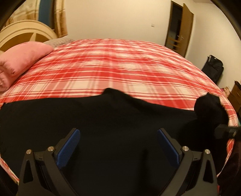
Question: I'd like the distance from the camera to the spot at x=171, y=32.
Answer: The spot at x=171, y=32 is at a depth of 159.5 cm.

Question: I'd like the distance from the camera to the spot at x=178, y=58.
Answer: The spot at x=178, y=58 is at a depth of 65.7 cm.

Question: I'd like the distance from the camera to the spot at x=176, y=42.
Answer: The spot at x=176, y=42 is at a depth of 162.6 cm.

Question: I'd like the distance from the camera to the plaid bedspread located at x=120, y=63.
Answer: The plaid bedspread located at x=120, y=63 is at a depth of 37.4 cm.

Question: I'd like the distance from the camera to the spot at x=133, y=128.
Answer: The spot at x=133, y=128 is at a depth of 14.0 cm.

Question: I'd like the distance from the camera to the spot at x=152, y=65.
Answer: The spot at x=152, y=65 is at a depth of 39.0 cm.

